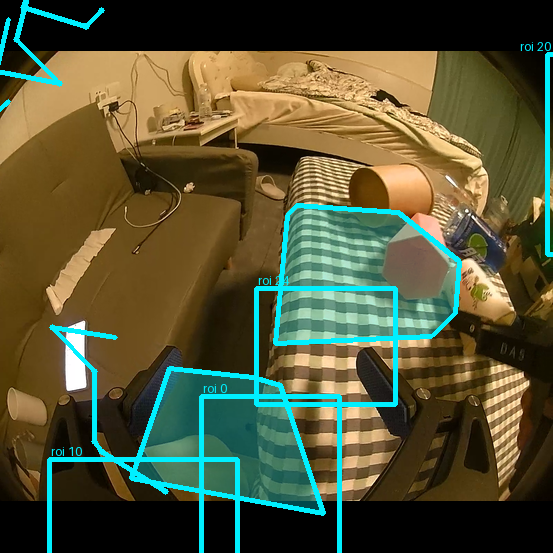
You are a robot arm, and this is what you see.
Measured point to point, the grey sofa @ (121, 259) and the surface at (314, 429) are 22.4in apart.
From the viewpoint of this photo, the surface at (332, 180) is 11.7in away.
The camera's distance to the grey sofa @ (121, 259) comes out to 18.2in.
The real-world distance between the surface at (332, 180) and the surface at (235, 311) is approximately 21.5in.
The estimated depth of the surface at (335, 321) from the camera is 6.4in.
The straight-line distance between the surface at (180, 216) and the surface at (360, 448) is 25.1in.
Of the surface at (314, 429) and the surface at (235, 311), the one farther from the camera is the surface at (235, 311).
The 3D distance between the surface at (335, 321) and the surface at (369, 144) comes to 50.5in.
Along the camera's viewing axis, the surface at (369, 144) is 36.8in out.
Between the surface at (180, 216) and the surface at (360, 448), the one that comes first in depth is the surface at (360, 448).
